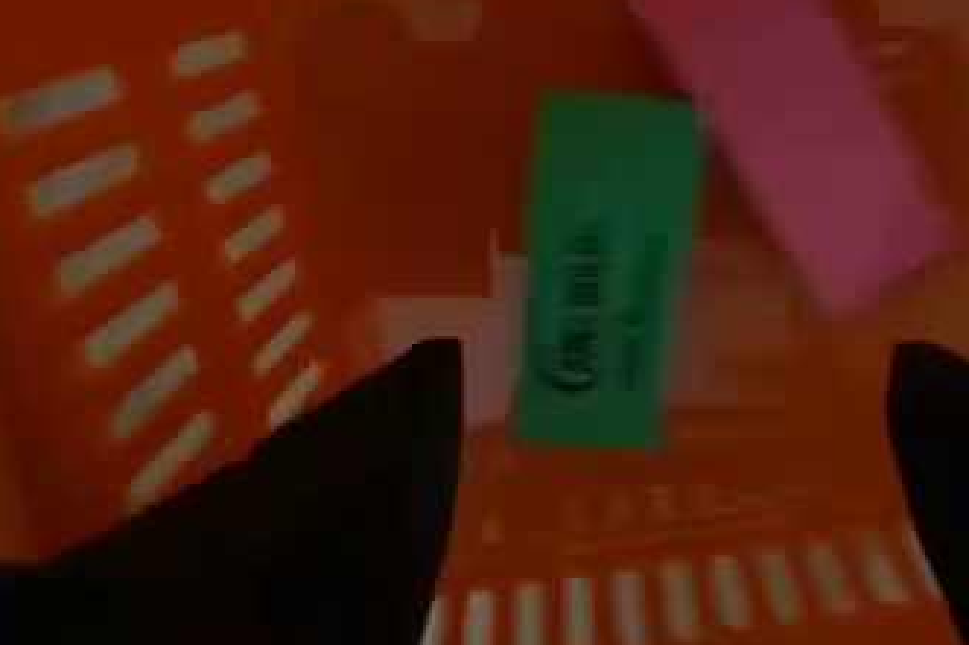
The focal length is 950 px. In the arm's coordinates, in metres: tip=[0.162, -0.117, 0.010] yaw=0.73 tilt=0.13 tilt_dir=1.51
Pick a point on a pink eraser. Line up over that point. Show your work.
Pink eraser: pixel (731, 7)
Where the gripper would land: (671, 341)
Gap right in the image: about 0.006 m
Gap up in the image: about 0.043 m
Image right, in the arm's axes = (cos(yaw), sin(yaw)) = (cos(0.73), sin(0.73)) = (0.745, 0.667)
Image up, in the arm's axes = (-sin(yaw), cos(yaw)) = (-0.667, 0.745)
Move = gap right * image right + gap up * image up = 0.006 * (0.745, 0.667) + 0.043 * (-0.667, 0.745) = (-0.024, 0.036) m
Target = tip + move = (0.162, -0.117) + (-0.024, 0.036) = (0.138, -0.081) m
Length of the move = sqrt((-0.024)^2 + 0.036^2) = 0.043 m
Lined up before moving (within 0.02 m)? 0.043 >= 0.02, so no
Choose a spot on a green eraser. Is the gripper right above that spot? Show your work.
Green eraser: pixel (614, 141)
Where the gripper would land: (671, 341)
Gap right in the image: about -0.008 m
Gap up in the image: about 0.027 m
Image right, in the arm's axes = (cos(yaw), sin(yaw)) = (cos(0.73), sin(0.73)) = (0.745, 0.667)
Image up, in the arm's axes = (-sin(yaw), cos(yaw)) = (-0.667, 0.745)
Move = gap right * image right + gap up * image up = -0.008 * (0.745, 0.667) + 0.027 * (-0.667, 0.745) = (-0.024, 0.015) m
Target = tip + move = (0.162, -0.117) + (-0.024, 0.015) = (0.138, -0.102) m
Length of the move = sqrt((-0.024)^2 + 0.015^2) = 0.028 m
Lined up (within 0.02 m)? 0.028 >= 0.02, so no
